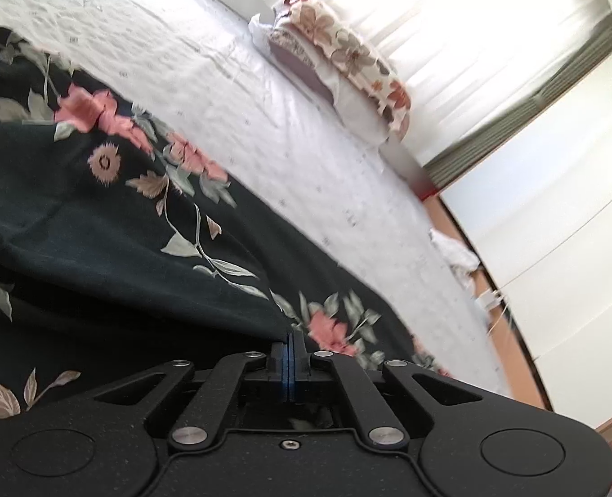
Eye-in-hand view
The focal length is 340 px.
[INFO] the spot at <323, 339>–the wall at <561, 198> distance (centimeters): 156.7
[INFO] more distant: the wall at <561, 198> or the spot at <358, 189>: wall at <561, 198>
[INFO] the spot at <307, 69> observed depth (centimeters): 111.8
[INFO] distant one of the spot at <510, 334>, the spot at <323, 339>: spot at <510, 334>
